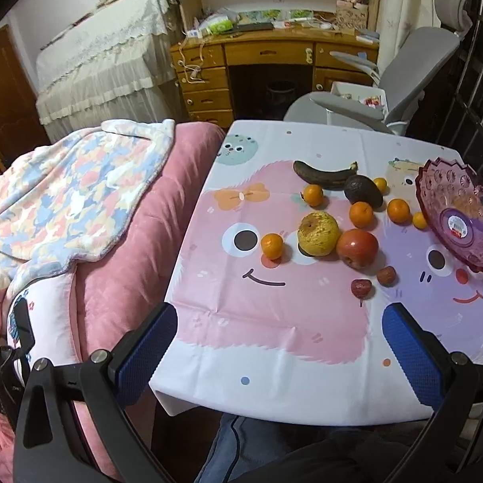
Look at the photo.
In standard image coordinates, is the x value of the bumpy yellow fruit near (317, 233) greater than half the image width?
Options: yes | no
yes

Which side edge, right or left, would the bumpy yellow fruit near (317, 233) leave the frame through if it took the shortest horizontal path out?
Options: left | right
right

